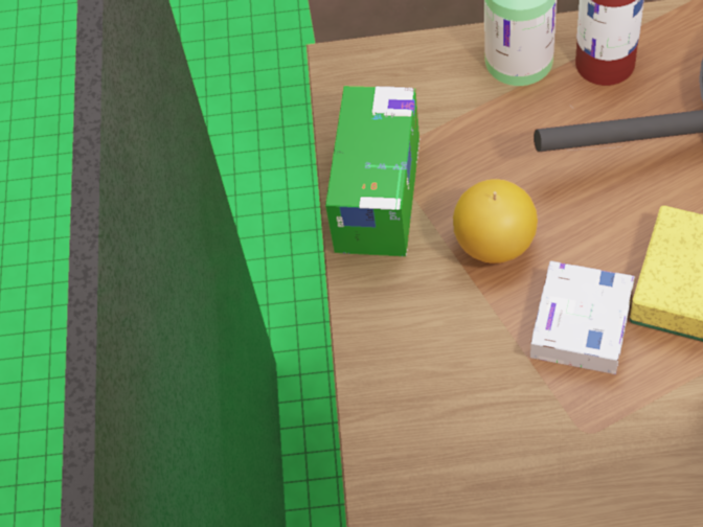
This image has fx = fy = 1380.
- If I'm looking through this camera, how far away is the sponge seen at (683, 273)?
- 122 centimeters
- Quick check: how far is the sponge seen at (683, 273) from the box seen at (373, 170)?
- 29 centimeters
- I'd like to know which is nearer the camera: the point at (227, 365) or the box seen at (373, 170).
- the box seen at (373, 170)
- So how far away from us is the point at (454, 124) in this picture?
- 138 centimeters
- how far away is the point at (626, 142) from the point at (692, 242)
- 15 centimeters
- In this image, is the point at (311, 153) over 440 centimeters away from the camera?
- nope
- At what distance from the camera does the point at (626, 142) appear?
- 135 centimeters
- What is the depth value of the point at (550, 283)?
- 124 centimeters
